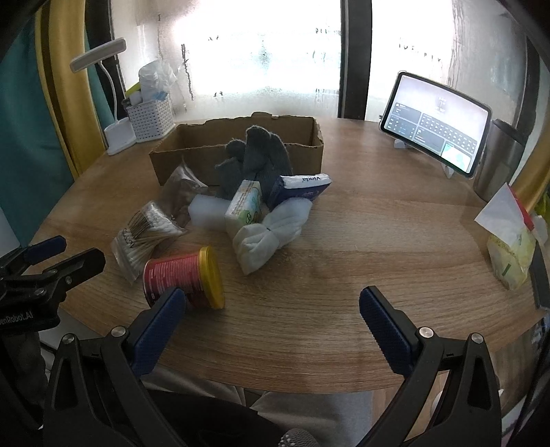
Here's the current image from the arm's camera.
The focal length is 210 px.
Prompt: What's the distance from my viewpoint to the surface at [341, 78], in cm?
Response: Depth: 46.4 cm.

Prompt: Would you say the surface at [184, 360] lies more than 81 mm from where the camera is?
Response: yes

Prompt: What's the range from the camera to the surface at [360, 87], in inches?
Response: That's 17.4 in.

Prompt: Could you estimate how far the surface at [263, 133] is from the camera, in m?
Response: 0.212 m from the camera.

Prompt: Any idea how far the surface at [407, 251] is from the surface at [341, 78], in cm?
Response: Looks like 50.7 cm.

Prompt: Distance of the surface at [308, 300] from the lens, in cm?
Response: It's 18.7 cm away.

